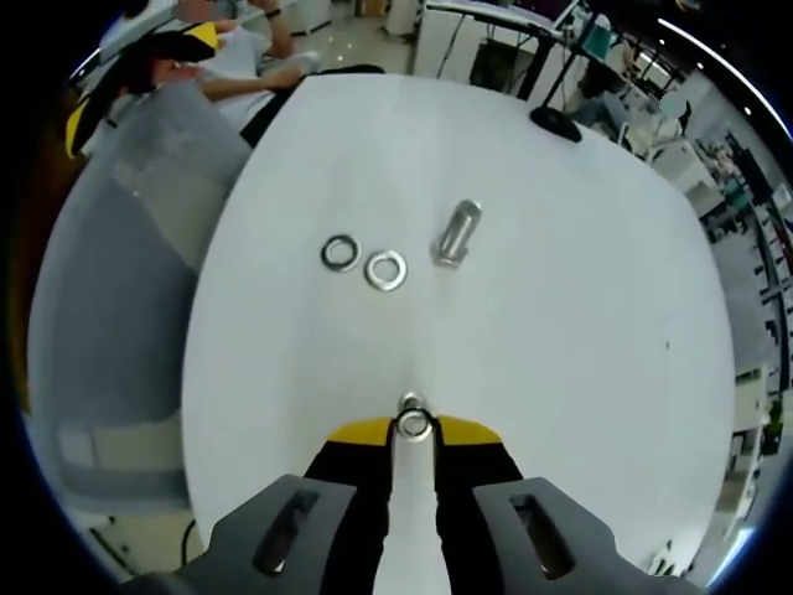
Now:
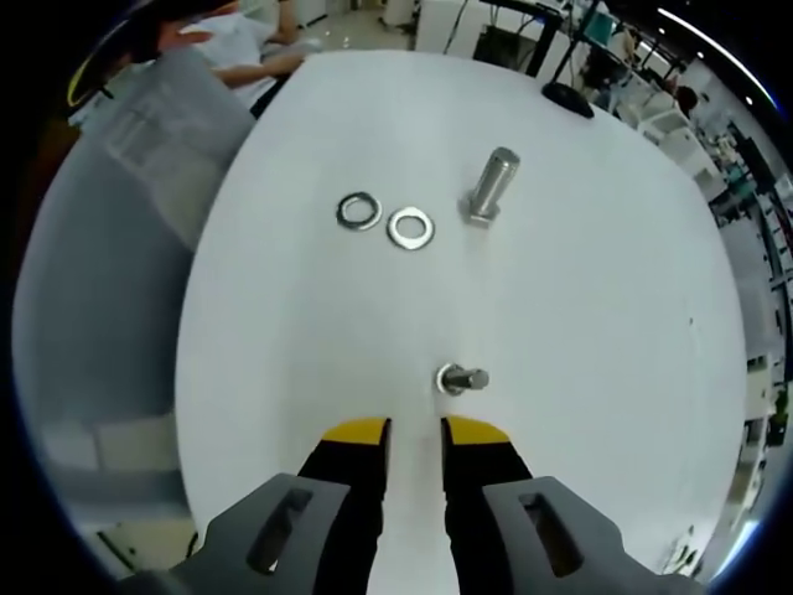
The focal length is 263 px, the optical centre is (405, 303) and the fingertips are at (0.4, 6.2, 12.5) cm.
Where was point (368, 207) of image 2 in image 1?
[349, 250]
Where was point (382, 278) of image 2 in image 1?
[359, 315]
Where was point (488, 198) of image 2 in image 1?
[456, 244]
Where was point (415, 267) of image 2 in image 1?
[389, 305]
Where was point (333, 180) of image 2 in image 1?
[320, 219]
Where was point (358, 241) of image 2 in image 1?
[340, 281]
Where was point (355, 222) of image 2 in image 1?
[337, 264]
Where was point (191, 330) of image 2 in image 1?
[197, 349]
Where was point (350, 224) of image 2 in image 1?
[332, 266]
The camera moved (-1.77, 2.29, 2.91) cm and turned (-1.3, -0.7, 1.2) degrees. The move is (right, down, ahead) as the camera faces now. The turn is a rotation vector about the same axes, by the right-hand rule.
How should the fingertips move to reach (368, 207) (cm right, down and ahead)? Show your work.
In image 1: (349, 250)
Lens distortion: too large to triangulate
Depth by eye ≈ 19.2 cm
Right of the camera ≈ -2.8 cm
Down from the camera ≈ -7.4 cm
Offset = (right, down, depth) - fingertips = (-2.8, -7.4, 19.2) - (0.4, 6.2, 12.5) = (-3.2, -13.6, 6.7) cm
Between the fingers? no
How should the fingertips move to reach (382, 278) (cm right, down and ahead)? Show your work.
In image 1: (359, 315)
Lens distortion: small
With the camera's turn undone = (359, 315) rotated by (1.3, 0.7, -1.2) degrees = (363, 310)
Parallax in y = 310 - 278 = 32 px
Pixels from centre = 310 - 303 = 7 px
Depth = (focal length × move down - pixels from centre × move ahead) / parallax = (263 × 2.29 - 7 × 2.91) / 32 = (602.27 - 20.37) / 32 = 581.9 / 32 = 18.2 cm
Right of the camera = (x - centre x) × depth / focal length = (382 - 405) × 18.2 / 263 = -1.6 cm
Down from the camera = (y - centre y) × depth / focal length = (278 - 303) × 18.2 / 263 = -1.7 cm
Offset = (right, down, depth) - fingertips = (-1.6, -1.7, 18.2) - (0.4, 6.2, 12.5) = (-2.0, -7.9, 5.7) cm
Between the fingers? no
